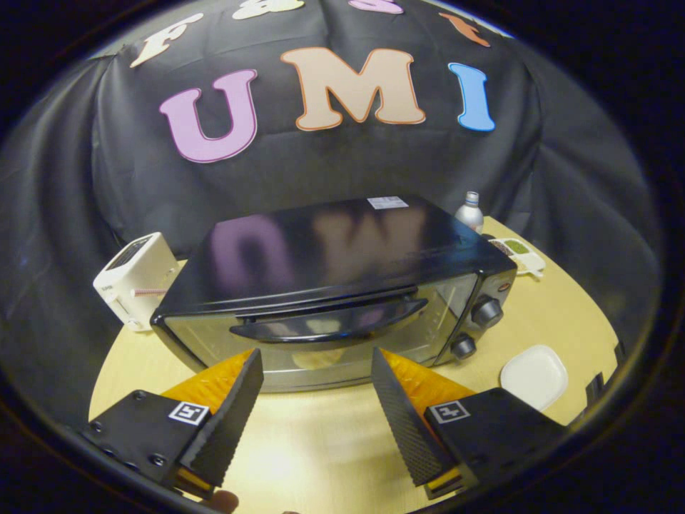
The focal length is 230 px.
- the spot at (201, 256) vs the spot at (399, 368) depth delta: 10.2cm
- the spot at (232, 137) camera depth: 45.6cm
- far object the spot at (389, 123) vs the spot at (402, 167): the spot at (402, 167)
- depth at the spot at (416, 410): 7.1cm
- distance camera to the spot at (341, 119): 47.6cm
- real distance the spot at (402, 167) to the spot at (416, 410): 62.6cm
